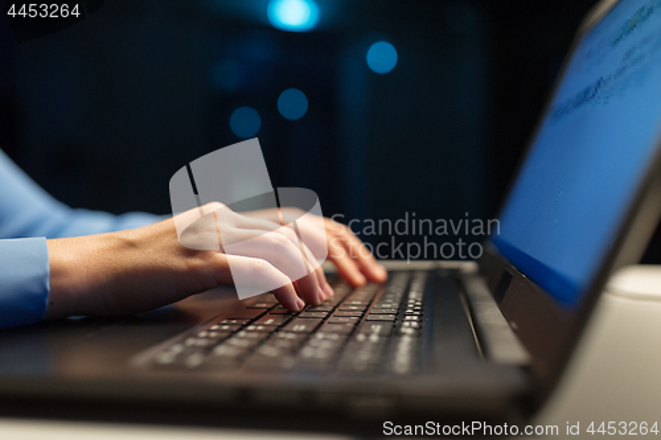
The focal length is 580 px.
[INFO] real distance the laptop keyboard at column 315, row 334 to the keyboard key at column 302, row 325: 2 centimetres
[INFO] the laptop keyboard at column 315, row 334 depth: 25 centimetres
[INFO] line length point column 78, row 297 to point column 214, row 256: 7 centimetres
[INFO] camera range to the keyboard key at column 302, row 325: 27 centimetres
